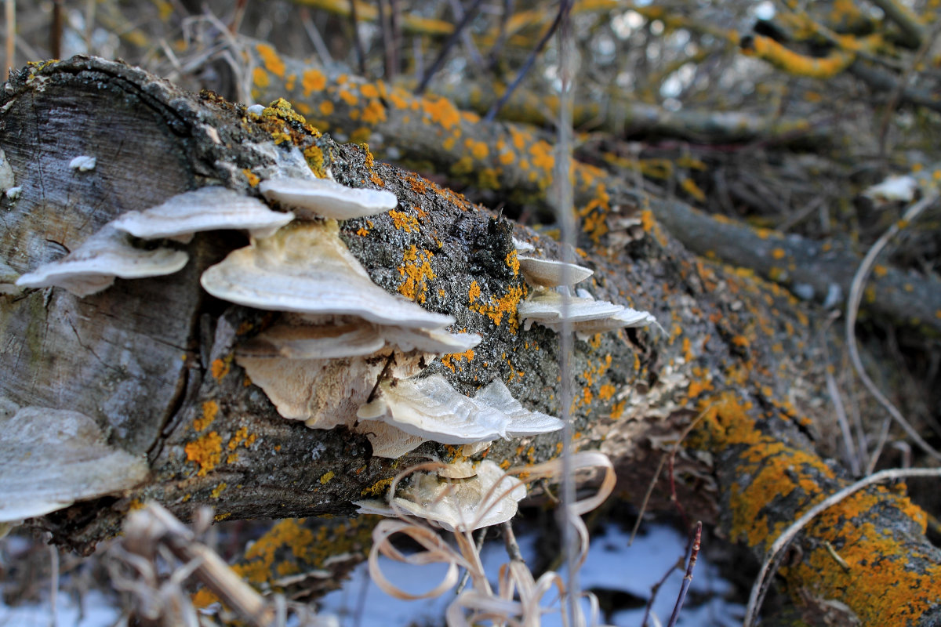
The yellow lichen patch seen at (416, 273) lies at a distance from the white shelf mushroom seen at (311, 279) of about 5 centimeters.
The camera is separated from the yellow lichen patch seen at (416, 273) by 19 centimeters.
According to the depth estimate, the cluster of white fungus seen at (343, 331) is 15 centimeters from the camera.
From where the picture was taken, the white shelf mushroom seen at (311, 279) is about 15 centimeters away.
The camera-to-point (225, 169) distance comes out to 15 centimeters.
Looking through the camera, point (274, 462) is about 18 centimeters away.
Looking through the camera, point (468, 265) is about 21 centimeters away.
